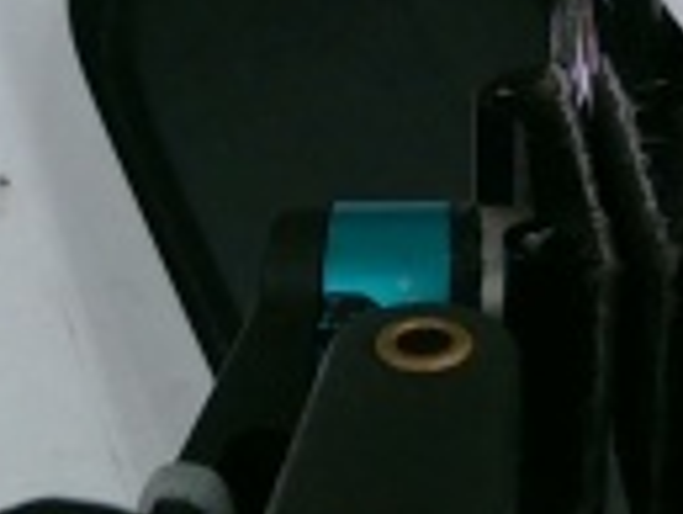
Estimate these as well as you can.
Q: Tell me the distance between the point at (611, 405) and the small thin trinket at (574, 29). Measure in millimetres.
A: 48 mm
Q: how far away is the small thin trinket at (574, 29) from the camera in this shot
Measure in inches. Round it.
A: 5 in
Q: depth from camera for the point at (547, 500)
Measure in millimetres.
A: 86 mm
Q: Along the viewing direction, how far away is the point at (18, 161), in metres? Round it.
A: 0.36 m
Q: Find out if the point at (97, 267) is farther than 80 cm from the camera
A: nope
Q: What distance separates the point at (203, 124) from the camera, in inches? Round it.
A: 14 in
